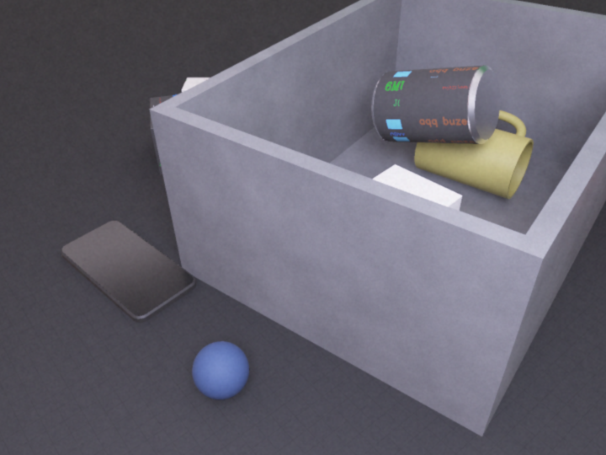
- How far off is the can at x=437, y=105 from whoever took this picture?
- 53.7 cm.
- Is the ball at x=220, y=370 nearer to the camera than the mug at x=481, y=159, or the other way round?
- Closer: the ball
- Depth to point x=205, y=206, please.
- Maybe 45.7 cm.
